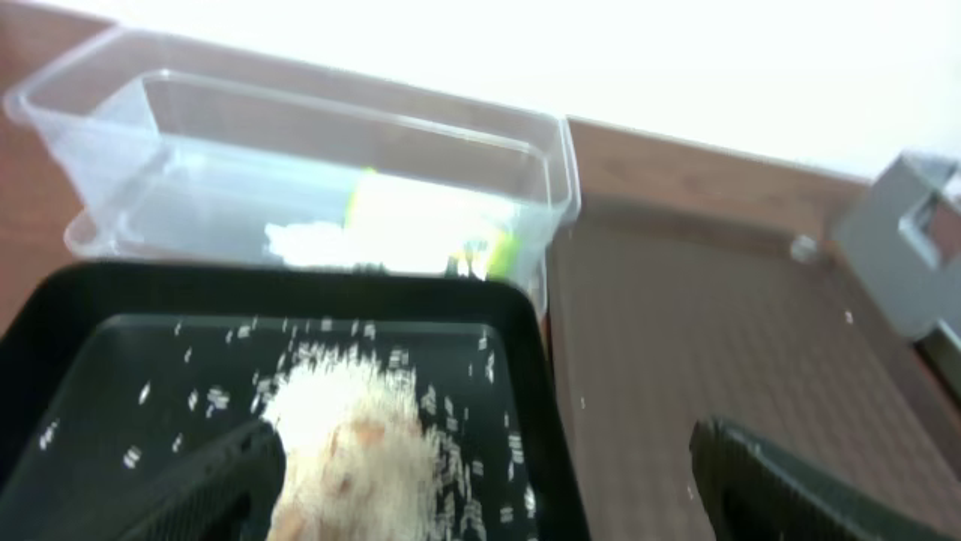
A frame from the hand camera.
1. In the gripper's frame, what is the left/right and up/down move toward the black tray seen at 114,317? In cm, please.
Left 22.0 cm, down 7.9 cm.
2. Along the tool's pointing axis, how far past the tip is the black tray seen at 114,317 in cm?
Approximately 17.5 cm.
